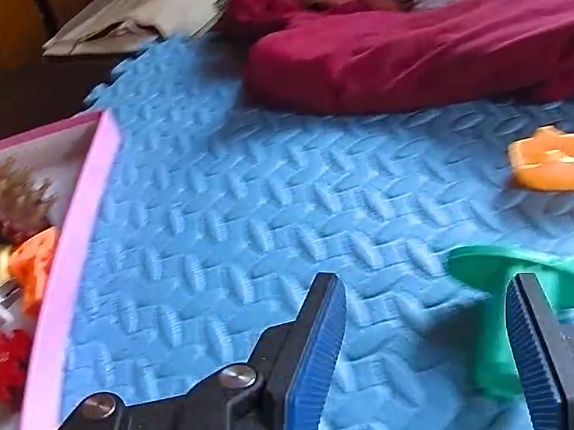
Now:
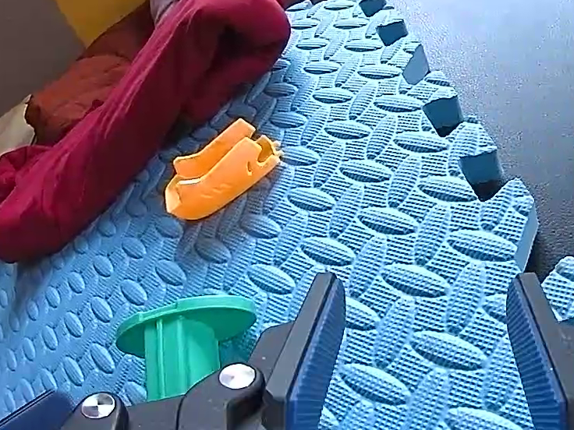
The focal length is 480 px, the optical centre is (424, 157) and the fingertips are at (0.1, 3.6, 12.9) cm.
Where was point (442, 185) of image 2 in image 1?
out of view
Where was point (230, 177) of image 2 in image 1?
out of view
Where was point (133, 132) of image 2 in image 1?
[486, 70]
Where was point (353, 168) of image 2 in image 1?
out of view
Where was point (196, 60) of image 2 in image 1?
out of view
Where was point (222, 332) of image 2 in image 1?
[564, 300]
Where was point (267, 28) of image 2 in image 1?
out of view
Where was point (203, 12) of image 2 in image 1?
out of view
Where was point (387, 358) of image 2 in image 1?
out of view
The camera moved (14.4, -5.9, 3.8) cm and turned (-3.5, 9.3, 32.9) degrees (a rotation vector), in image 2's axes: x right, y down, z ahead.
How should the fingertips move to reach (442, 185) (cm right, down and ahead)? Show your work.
Match in image 1: out of view, so can't triangulate
Depth by eye ≈ 22.2 cm
Right of the camera = (x − centre x) × depth ÷ focal length = (442 − 424) × 22.2 ÷ 480 = 0.8 cm
Down from the camera = (y − centre y) × depth ÷ focal length = (185 − 157) × 22.2 ÷ 480 = 1.3 cm
Offset = (right, down, depth) − fingertips = (0.8, 1.3, 22.2) − (0.1, 3.6, 12.9) = (0.7, -2.3, 9.3) cm
Would closing now pinch that exact spot? no
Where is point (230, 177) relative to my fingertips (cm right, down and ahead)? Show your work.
Match in image 1: out of view, so can't triangulate
Depth by eye ≈ 24.3 cm
Right of the camera ≈ -10.5 cm
Down from the camera ≈ 1.1 cm
Offset = (right, down, depth) − fingertips = (-10.5, 1.1, 24.3) − (0.1, 3.6, 12.9) = (-10.6, -2.5, 11.4) cm
Would closing now pinch that exact spot? no
